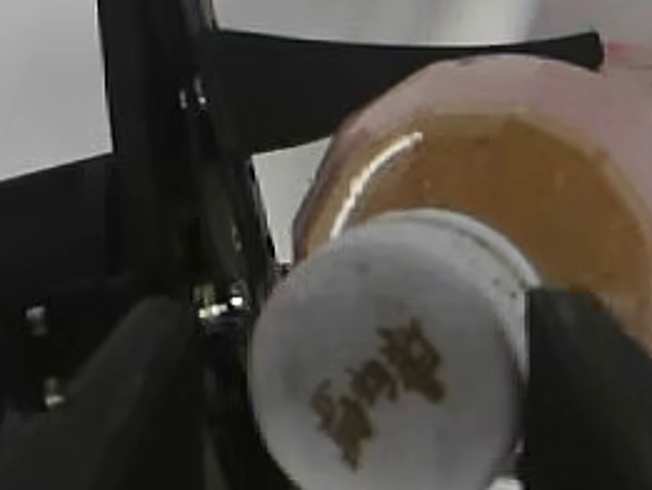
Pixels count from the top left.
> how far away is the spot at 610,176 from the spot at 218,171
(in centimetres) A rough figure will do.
About 8 cm.
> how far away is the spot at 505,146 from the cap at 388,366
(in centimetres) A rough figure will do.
About 5 cm.
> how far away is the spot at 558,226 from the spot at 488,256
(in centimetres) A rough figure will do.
About 3 cm.
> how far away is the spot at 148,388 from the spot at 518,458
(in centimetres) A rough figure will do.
About 4 cm.
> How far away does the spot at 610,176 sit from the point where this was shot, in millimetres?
Close to 159 mm.
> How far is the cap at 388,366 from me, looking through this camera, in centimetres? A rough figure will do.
12 cm.
